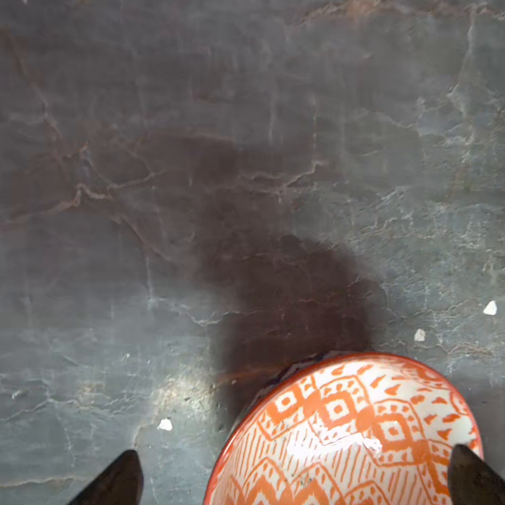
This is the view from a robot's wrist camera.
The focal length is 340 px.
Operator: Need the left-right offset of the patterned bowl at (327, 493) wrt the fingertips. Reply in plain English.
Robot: The left/right displacement of the patterned bowl at (327, 493) relative to the tool tip is 1.9 cm right.
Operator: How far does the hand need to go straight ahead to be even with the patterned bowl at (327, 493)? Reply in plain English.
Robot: Only counting the approach direction, the patterned bowl at (327, 493) is forward of the fingertip plane by 5.1 cm.
